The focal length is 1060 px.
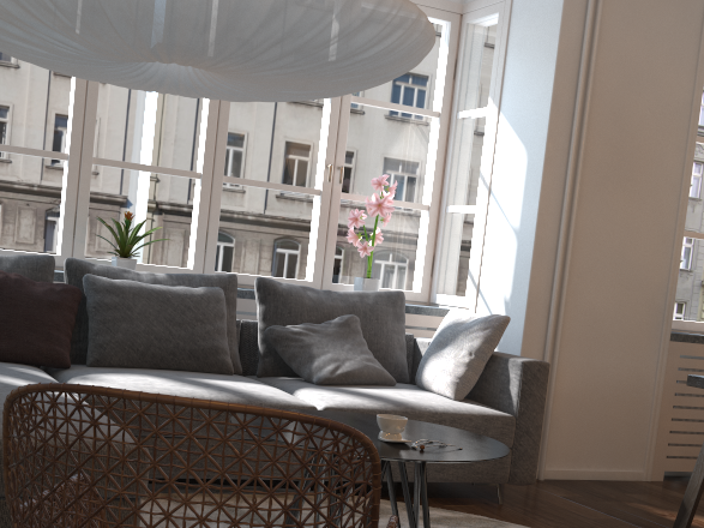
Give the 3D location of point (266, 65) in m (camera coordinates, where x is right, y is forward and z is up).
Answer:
(-0.22, 2.82, 0.51)

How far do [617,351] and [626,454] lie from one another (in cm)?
57

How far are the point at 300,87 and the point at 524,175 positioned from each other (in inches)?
104

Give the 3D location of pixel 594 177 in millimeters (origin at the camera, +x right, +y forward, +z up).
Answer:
(1229, 5488, 436)

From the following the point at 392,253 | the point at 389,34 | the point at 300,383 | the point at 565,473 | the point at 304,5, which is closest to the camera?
the point at 304,5

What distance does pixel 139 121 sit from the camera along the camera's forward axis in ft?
189

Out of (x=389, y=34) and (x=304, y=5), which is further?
(x=389, y=34)

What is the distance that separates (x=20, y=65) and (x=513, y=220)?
56.0m

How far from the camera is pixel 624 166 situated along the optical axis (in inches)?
219

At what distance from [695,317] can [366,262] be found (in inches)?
725

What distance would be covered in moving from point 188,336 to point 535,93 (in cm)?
218

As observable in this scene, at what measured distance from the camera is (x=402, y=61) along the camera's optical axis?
2997 millimetres

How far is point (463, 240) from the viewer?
51.2 m

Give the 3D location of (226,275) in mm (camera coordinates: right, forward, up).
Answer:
(-602, 5062, -56)

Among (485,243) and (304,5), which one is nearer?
(304,5)

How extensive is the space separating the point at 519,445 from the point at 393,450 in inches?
74.9

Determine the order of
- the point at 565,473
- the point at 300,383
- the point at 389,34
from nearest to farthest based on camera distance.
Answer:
the point at 389,34
the point at 300,383
the point at 565,473

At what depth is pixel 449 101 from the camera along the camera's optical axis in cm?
619

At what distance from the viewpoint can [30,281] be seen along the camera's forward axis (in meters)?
4.51

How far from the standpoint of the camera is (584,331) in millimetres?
5505

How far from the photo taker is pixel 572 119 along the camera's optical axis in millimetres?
5410

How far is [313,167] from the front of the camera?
182ft
